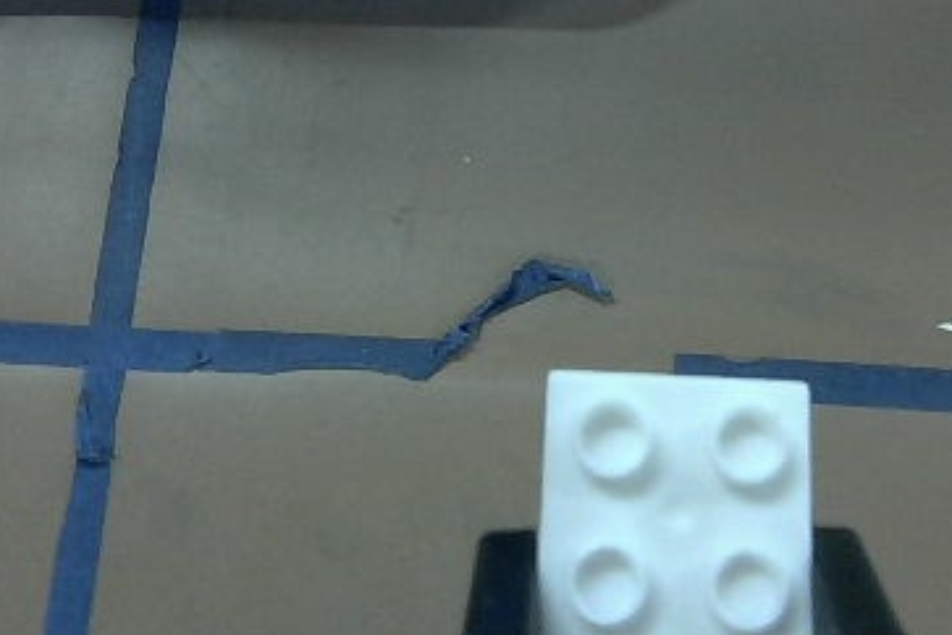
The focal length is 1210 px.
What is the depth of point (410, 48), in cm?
31.2
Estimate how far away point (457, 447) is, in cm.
28.5
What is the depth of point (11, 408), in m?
0.286
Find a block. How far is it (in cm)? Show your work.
Pixel: (672, 533)
Edge pixels: (542, 510), (809, 523)
Size in pixels = sqrt((809 - 542)**2 + (523 - 510)**2) = 267 px
True size ~ 3.1 cm
Depth = focal length * true size / size in pixels = 1210 * 3.1 / 267 = 14.0 cm
